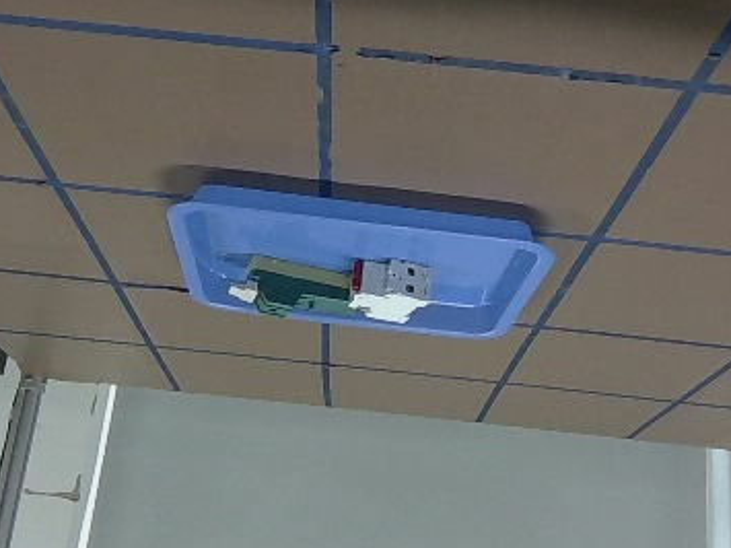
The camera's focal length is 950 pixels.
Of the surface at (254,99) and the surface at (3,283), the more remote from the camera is the surface at (3,283).
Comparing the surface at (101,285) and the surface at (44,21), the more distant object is the surface at (101,285).
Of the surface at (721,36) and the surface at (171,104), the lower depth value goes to the surface at (721,36).
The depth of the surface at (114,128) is seven hundred thirty-six millimetres.
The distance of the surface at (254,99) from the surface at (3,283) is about five hundred fifty-four millimetres.
